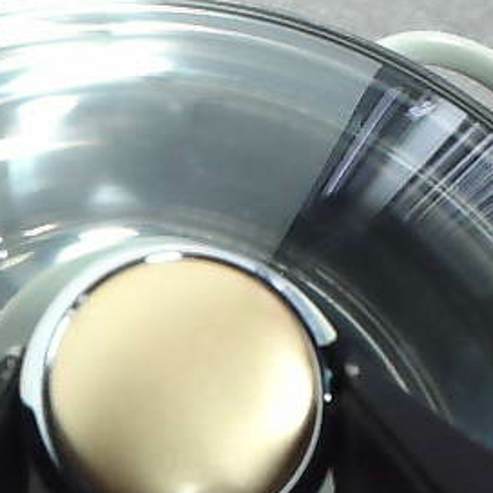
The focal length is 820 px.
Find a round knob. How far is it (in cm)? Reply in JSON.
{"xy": [183, 377], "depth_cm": 10.5}
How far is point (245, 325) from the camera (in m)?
0.109
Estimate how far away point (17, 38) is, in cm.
20.1
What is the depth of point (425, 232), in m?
0.213
